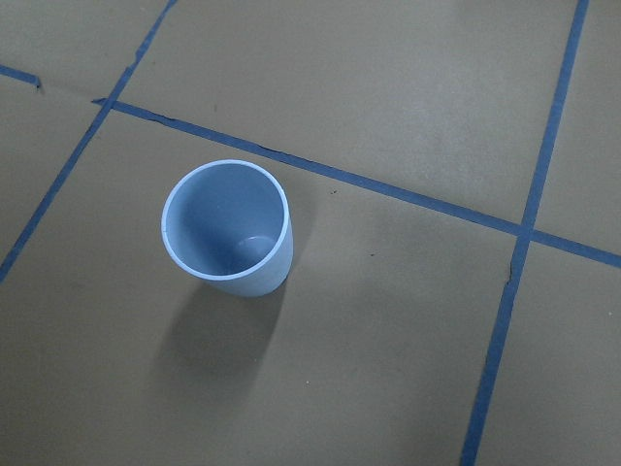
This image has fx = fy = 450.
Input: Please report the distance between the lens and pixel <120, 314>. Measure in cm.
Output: around 36.4 cm
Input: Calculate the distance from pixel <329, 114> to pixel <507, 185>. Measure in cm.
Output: around 16.9 cm
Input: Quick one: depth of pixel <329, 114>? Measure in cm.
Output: around 41.7 cm
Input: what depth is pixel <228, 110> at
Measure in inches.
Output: around 16.8 in
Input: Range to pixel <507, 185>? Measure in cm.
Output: around 37.9 cm
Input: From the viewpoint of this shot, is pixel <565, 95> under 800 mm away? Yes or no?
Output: yes
